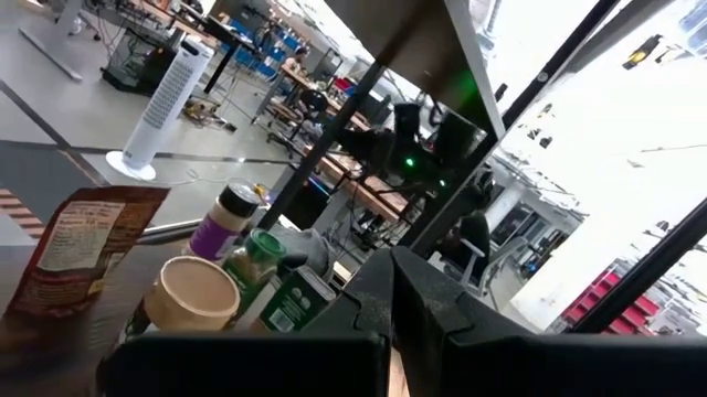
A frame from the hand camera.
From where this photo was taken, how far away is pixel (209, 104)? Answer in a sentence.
I'd estimate 3.93 m.

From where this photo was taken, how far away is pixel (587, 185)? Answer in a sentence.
I'd estimate 4.07 m.

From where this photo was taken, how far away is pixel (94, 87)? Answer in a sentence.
I'd estimate 2.96 m.

